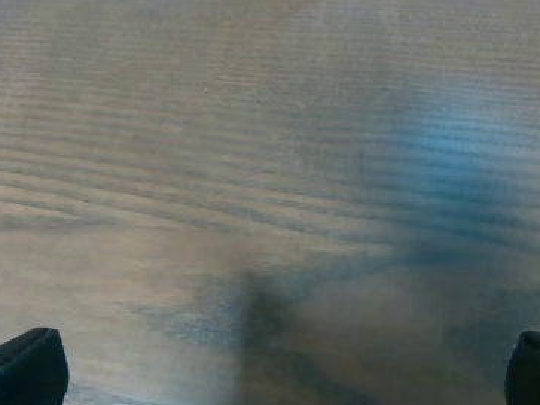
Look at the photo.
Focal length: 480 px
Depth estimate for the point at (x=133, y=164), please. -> about 0.224 m
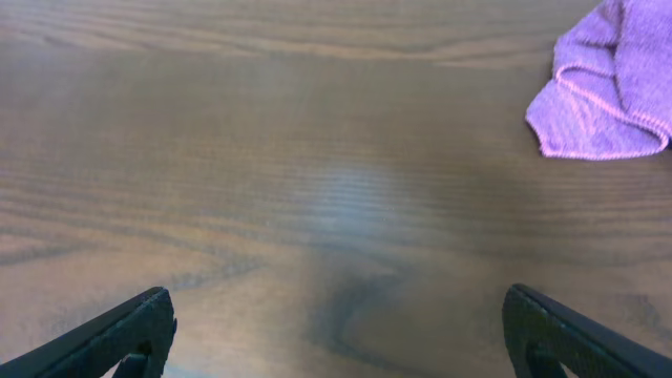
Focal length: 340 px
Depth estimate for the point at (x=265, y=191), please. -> about 0.221 m
